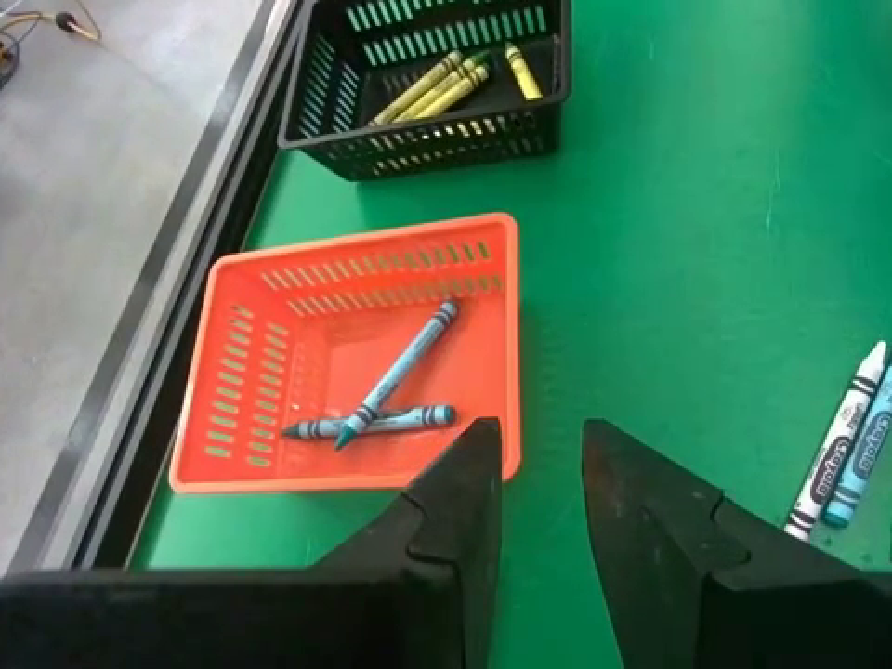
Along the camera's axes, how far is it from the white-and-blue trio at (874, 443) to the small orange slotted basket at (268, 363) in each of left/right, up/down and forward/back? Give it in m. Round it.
left 0.26m, then up 0.03m, then forward 0.08m
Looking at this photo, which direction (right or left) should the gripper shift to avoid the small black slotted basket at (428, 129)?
right
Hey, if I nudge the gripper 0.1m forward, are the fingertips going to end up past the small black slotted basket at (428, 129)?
no
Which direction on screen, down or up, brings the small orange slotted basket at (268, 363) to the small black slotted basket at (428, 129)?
up
